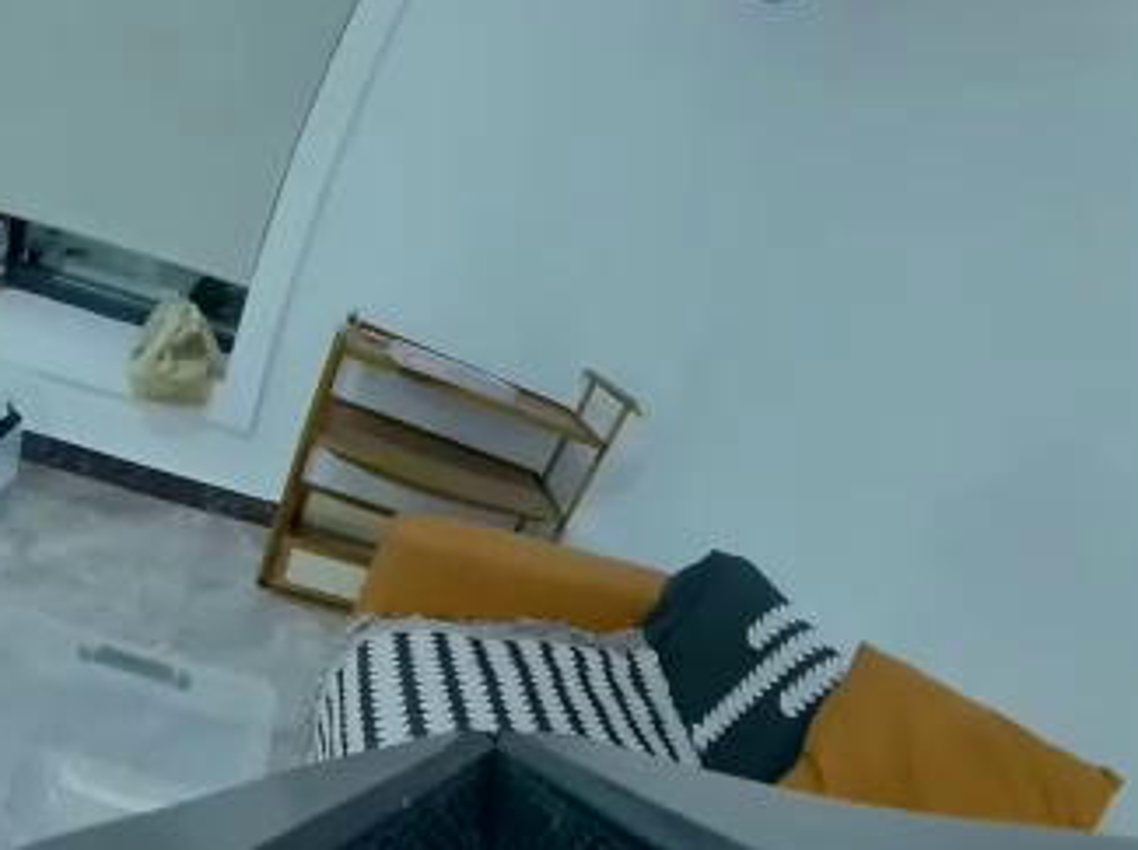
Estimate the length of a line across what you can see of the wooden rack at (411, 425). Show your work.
Actual span ≈ 68.6 cm
Opposite edges: (298, 440), (567, 521)
Apparent span = √((567 − 298)² + (521 − 440)²) = 281 px
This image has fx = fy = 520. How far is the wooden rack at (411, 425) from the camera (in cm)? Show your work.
Distance from the camera = focal length × actual span / apparent span = 520 × 68.6 / 281 = 126.9 cm
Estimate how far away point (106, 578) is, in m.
1.012
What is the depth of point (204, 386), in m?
1.204
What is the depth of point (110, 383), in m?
1.149
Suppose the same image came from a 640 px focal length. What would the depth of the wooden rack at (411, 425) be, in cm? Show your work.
Distance from the camera = focal length × actual span / apparent span = 640 × 68.6 / 281 = 156.2 cm
